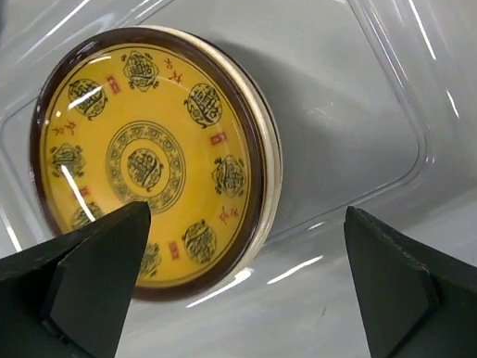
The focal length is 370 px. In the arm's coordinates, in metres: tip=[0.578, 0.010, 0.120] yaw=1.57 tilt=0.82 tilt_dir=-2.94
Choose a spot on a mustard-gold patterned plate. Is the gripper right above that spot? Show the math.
Mustard-gold patterned plate: pixel (149, 164)
Spot straight below the gripper: (263, 199)
Offset right in the picture ≈ -0.071 m
Offset up in the picture ≈ 0.015 m
Picture right, in the arm's axes = (cos(yaw), sin(yaw)) = (cos(1.57), sin(1.57)) = (0.001, 1.000)
Picture up, in the arm's axes = (-sin(yaw), cos(yaw)) = (-1.000, 0.001)
Move = offset right × picture right + offset up × picture up = -0.071 × (0.001, 1.000) + 0.015 × (-1.000, 0.001) = (-0.015, -0.071) m
Goal = tip + move = (0.578, 0.010) + (-0.015, -0.071) = (0.563, -0.061) m
Length of the move = √((-0.015)² + (-0.071)²) = 0.073 m
Lined up (within 0.02 m)? 0.073 ≥ 0.02, so no
